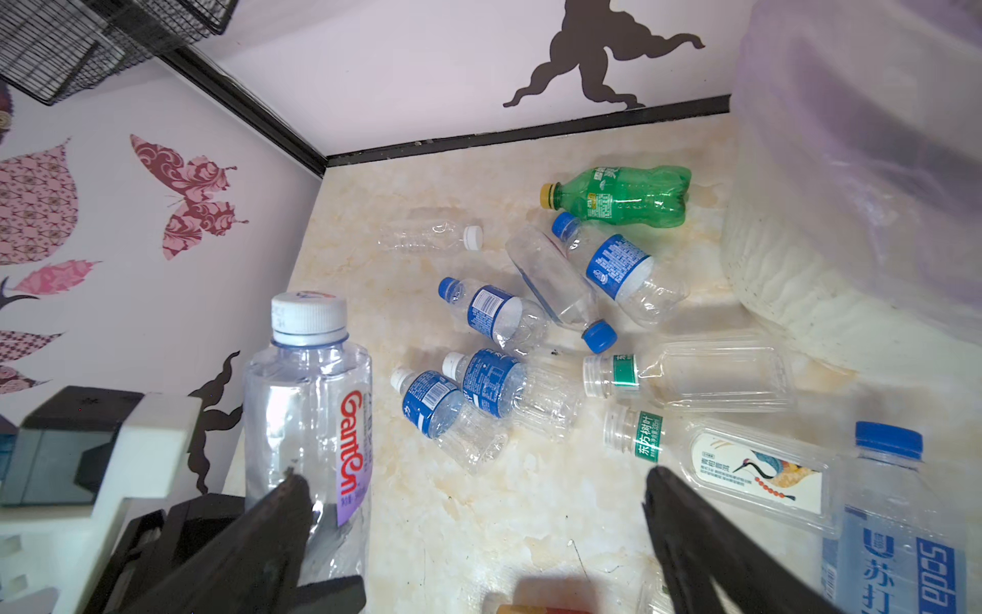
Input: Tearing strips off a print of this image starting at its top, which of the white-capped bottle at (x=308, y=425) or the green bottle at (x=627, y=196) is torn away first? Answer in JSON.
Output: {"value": "the green bottle"}
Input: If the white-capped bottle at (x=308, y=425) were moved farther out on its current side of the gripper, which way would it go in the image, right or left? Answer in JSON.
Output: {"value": "left"}
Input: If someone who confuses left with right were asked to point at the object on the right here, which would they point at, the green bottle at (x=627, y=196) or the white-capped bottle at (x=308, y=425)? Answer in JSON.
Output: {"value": "the white-capped bottle"}
